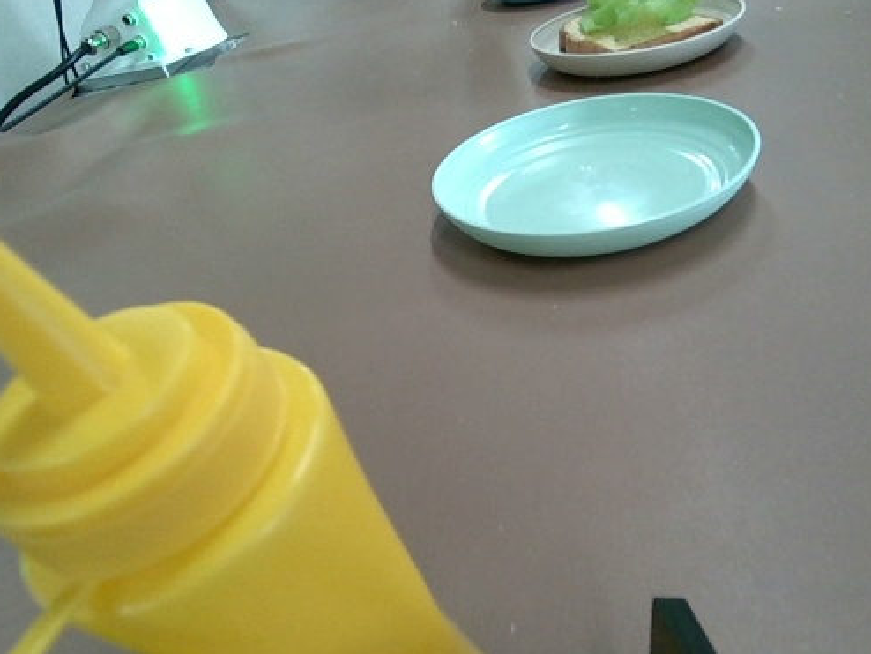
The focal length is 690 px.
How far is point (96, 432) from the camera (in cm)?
7.8
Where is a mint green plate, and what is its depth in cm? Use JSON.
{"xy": [609, 173], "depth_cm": 44.0}
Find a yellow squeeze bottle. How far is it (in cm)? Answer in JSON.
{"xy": [170, 475], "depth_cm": 7.8}
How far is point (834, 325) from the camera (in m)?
0.30
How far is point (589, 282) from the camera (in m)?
0.36
